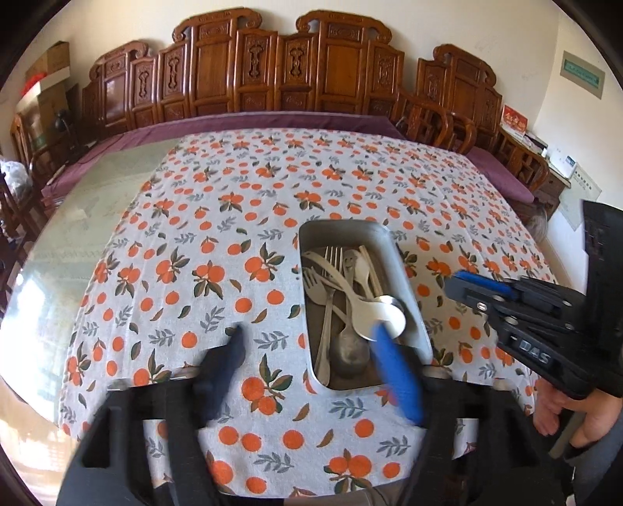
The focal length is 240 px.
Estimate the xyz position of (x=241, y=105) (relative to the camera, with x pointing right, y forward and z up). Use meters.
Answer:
(-0.380, 1.058, 0.870)

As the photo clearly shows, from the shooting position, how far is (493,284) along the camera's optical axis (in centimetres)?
15.1

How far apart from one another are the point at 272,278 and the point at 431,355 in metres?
0.21

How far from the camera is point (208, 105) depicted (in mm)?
1027

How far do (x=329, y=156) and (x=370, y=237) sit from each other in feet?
0.99

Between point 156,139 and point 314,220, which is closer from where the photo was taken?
point 314,220

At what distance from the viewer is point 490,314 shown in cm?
12.4

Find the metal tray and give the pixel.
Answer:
[392, 269]

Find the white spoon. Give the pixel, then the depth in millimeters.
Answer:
(373, 307), 262 millimeters

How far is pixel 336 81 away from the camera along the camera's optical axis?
1.01 m

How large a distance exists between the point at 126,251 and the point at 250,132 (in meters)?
0.49

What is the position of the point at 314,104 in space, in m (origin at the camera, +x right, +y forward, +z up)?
(0.015, 1.089, 0.870)

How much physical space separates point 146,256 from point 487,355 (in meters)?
0.53

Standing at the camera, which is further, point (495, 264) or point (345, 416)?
point (495, 264)

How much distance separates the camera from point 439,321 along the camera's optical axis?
0.29 metres

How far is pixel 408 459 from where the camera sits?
17.8 centimetres

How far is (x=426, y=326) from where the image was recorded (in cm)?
28.3

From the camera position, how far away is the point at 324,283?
0.994 feet

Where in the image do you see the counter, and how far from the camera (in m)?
(234,217), 0.377 m

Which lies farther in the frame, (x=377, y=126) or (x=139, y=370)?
(x=377, y=126)
